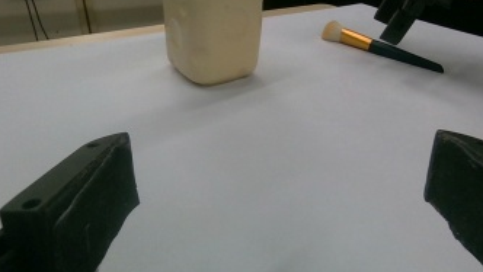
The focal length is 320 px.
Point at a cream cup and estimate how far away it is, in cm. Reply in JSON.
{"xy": [213, 18], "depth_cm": 27.9}
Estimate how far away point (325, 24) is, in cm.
54.9
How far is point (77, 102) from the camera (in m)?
0.281
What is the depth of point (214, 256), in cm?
16.5
